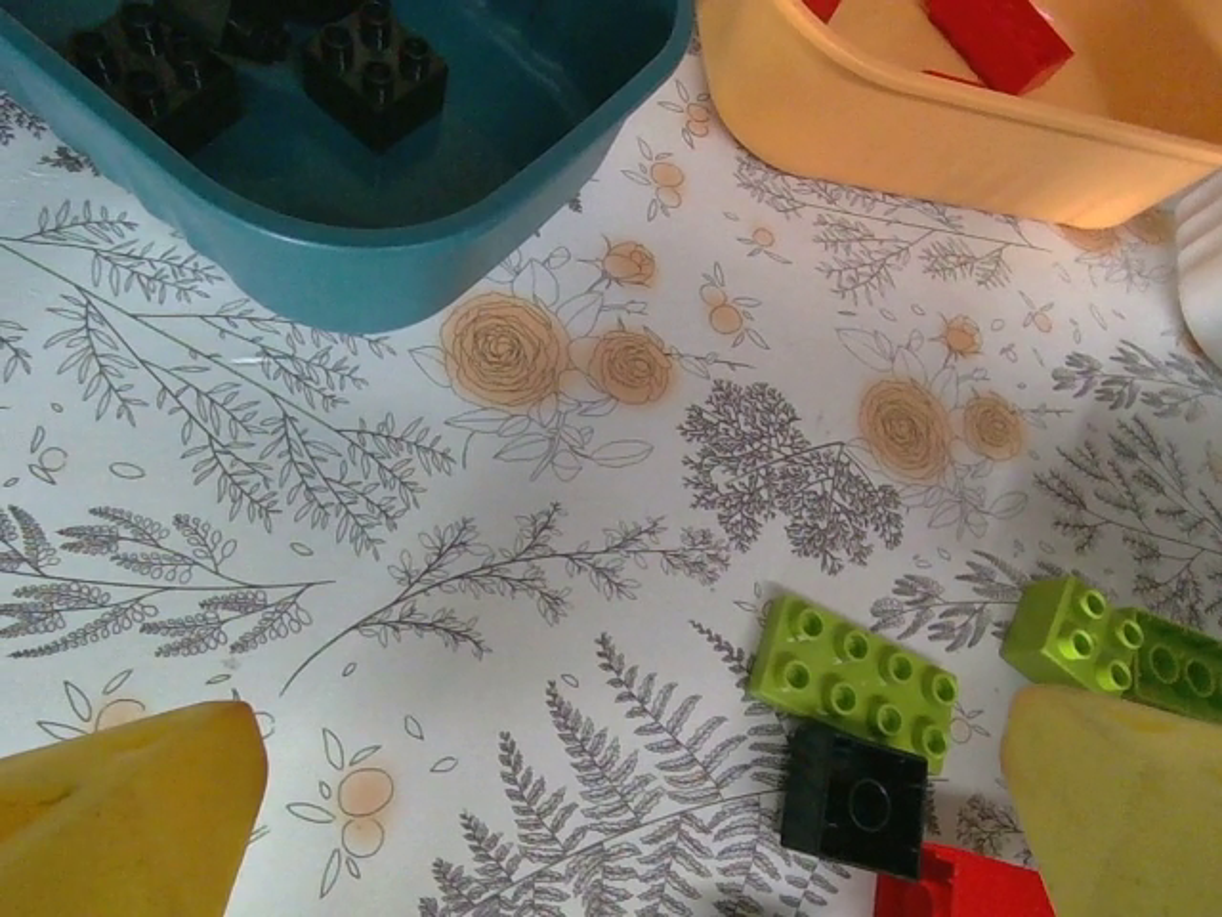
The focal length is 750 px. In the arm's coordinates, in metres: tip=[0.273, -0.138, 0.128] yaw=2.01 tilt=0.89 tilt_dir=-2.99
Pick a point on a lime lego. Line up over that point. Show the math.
Lime lego: pixel (854, 679)
Where the gripper would land: (487, 749)
Error right in the picture ≈ 0.106 m
Error up in the picture ≈ 0.019 m
Picture right, in the arm's axes = (cos(yaw), sin(yaw)) = (cos(2.01), sin(2.01)) = (-0.425, 0.905)
Picture up, in the arm's axes = (-sin(yaw), cos(yaw)) = (-0.905, -0.425)
Move = error right × picture right + error up × picture up = 0.106 × (-0.425, 0.905) + 0.019 × (-0.905, -0.425) = (-0.062, 0.088) m
Goal = tip + move = (0.273, -0.138) + (-0.062, 0.088) = (0.211, -0.050) m
Distance to move = √((-0.062)² + 0.088²) = 0.108 m
Lined up before the move (within 0.02 m)? 0.108 ≥ 0.02, so no
